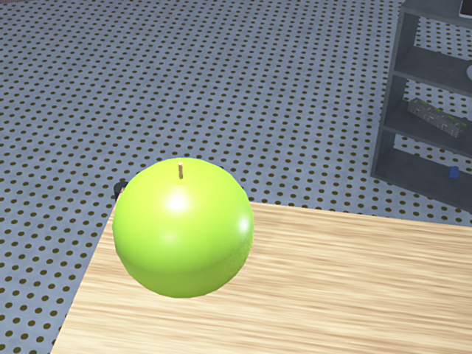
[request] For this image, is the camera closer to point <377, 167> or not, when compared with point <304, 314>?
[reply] Nope.
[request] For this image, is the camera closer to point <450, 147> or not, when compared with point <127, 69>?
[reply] Yep.
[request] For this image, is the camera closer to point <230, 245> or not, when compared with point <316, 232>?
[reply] Yep.
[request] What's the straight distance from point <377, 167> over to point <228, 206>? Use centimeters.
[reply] Approximately 216.0 centimetres.
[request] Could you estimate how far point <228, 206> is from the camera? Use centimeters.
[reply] 36.5 centimetres.
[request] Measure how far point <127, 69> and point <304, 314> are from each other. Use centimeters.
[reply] approx 274.1 centimetres
